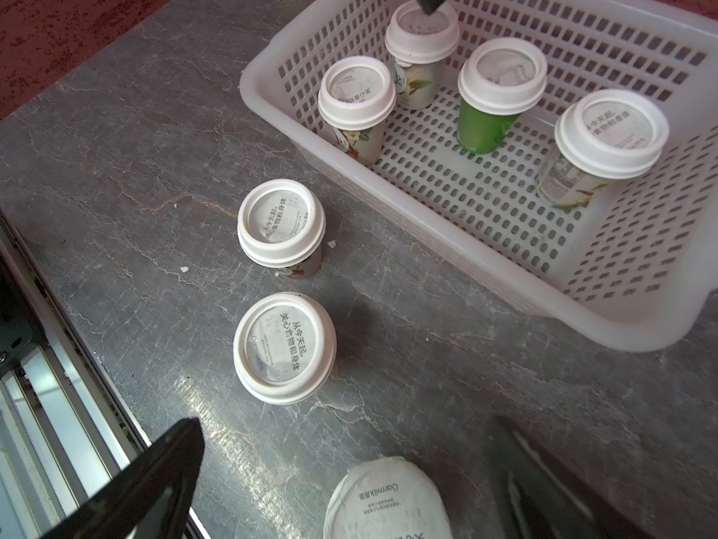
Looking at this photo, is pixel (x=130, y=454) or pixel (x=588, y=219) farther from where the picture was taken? Measured from the camera, the farther of pixel (x=130, y=454) and pixel (x=588, y=219) is pixel (x=588, y=219).
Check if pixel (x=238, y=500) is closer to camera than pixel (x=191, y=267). yes
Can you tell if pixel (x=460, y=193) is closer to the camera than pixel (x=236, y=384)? no
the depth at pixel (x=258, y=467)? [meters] Pixel (x=258, y=467) lies at roughly 0.245m from the camera.
